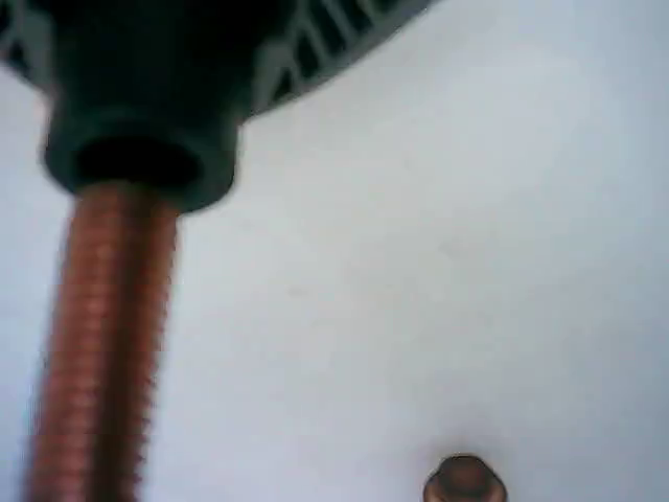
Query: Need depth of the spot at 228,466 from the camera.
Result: 18.7 centimetres
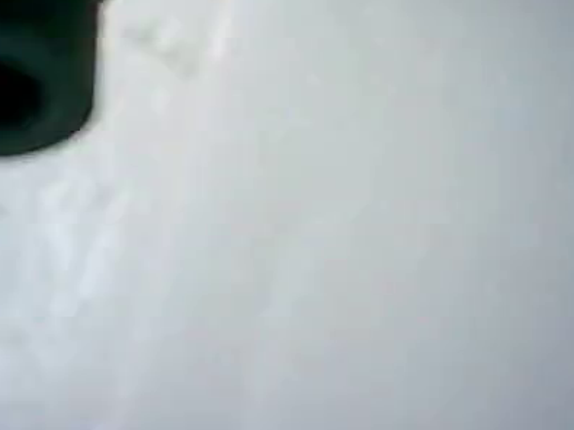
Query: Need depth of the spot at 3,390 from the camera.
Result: 23.8 centimetres
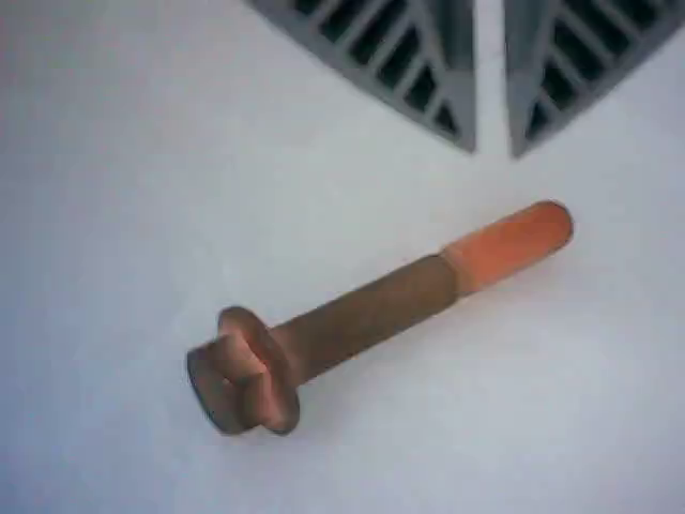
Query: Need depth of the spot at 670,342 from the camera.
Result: 18.0 centimetres
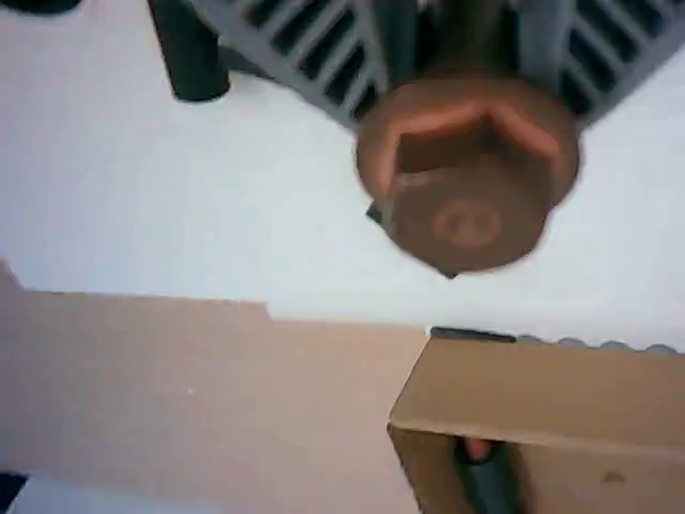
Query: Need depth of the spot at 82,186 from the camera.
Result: 27.6 centimetres
